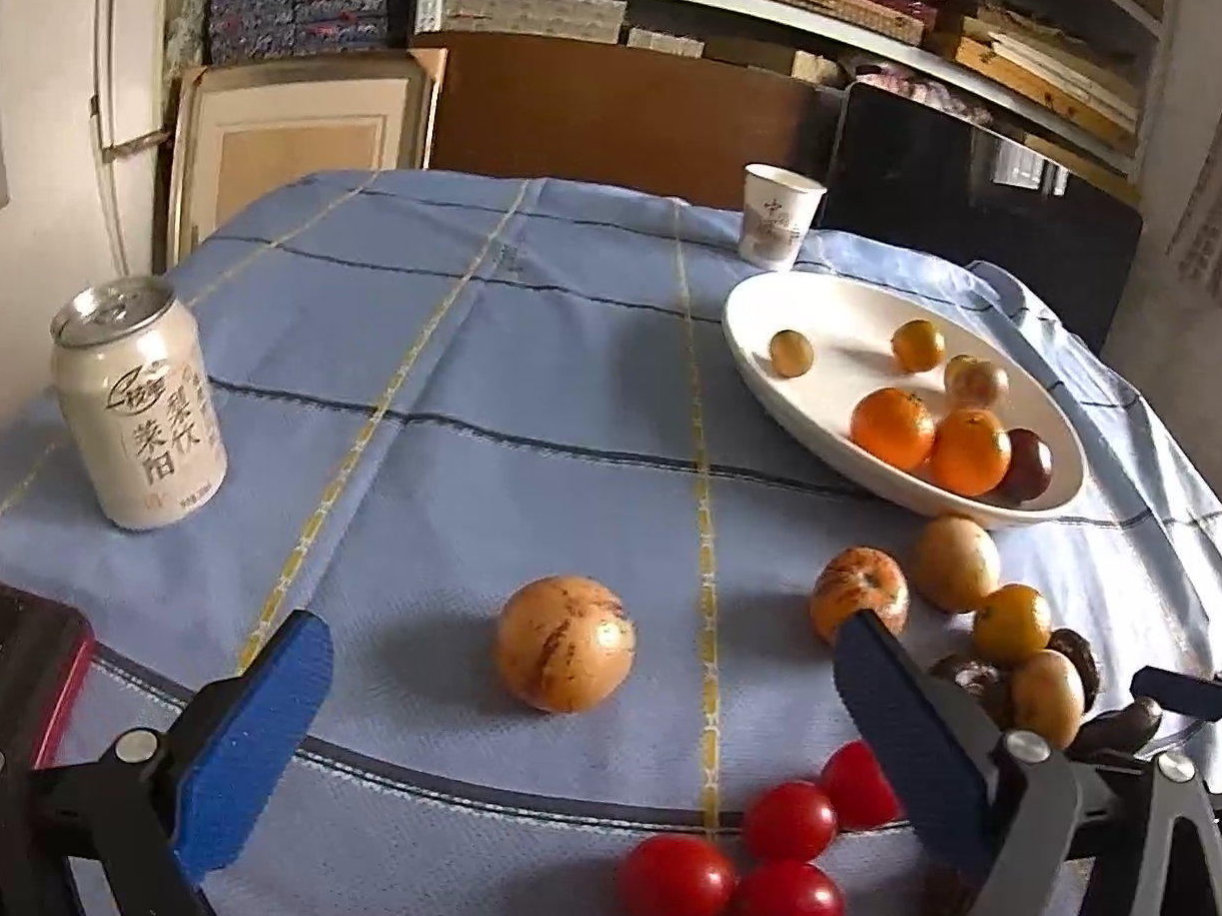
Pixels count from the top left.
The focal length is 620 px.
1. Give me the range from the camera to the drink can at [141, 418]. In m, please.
roughly 0.182 m
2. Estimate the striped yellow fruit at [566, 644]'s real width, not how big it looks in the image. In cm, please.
roughly 4.4 cm
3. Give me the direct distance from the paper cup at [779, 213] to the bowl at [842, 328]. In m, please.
roughly 0.137 m
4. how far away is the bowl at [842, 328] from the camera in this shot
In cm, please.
roughly 42.4 cm
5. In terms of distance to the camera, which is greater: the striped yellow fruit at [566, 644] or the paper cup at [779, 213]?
the paper cup
